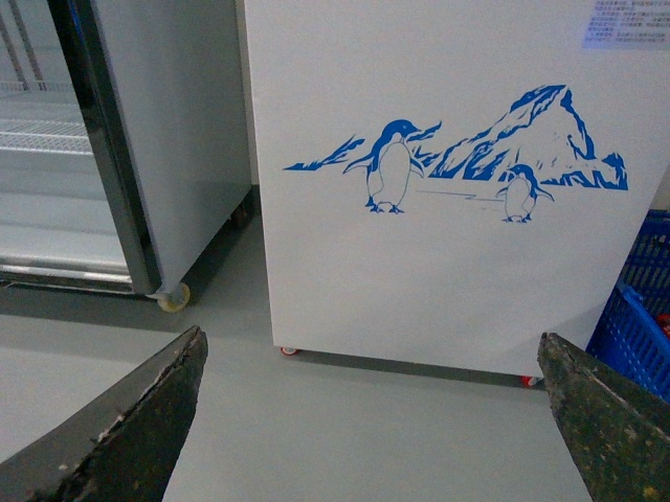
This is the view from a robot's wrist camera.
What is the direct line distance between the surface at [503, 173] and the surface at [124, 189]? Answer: About 21.5 inches
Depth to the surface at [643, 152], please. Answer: About 18.9 inches
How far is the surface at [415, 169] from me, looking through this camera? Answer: About 20.9 inches
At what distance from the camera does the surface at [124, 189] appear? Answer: About 25.2 inches
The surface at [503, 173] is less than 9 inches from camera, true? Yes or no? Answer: No
